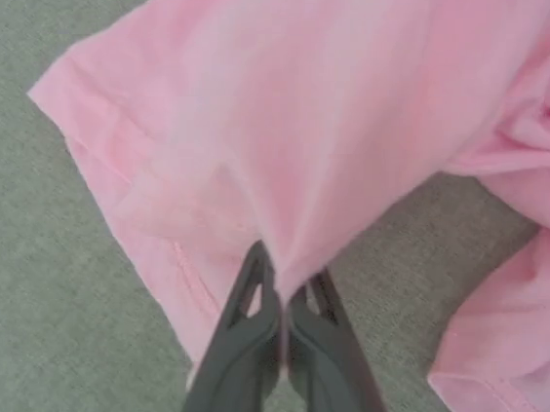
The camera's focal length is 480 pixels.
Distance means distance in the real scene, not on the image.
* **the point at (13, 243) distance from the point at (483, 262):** 18.4 cm
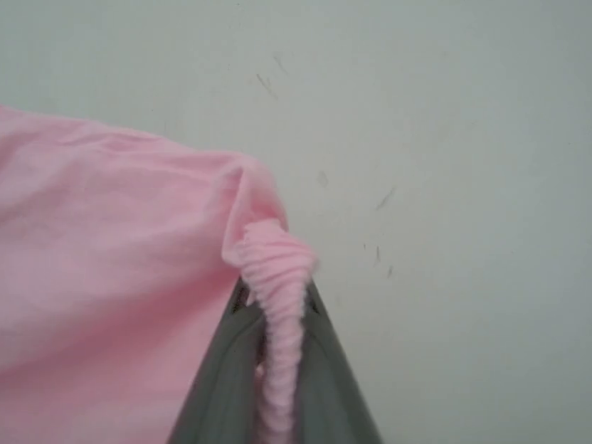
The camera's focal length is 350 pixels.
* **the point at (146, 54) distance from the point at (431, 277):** 45.4 cm
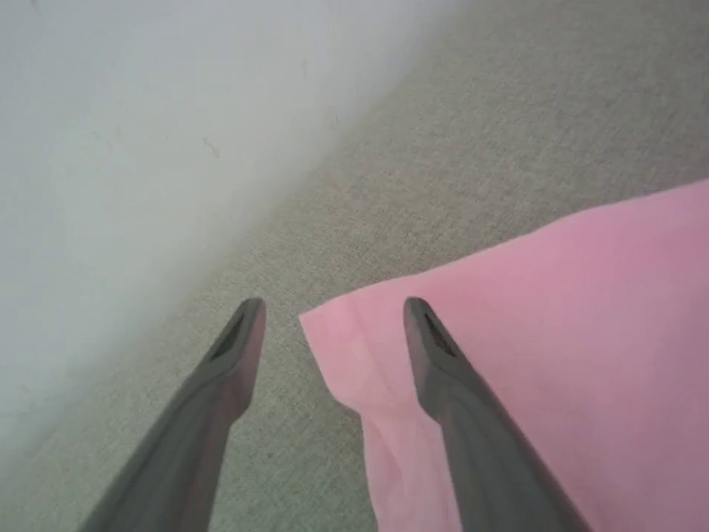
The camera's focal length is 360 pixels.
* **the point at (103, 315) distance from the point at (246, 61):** 22.4 cm
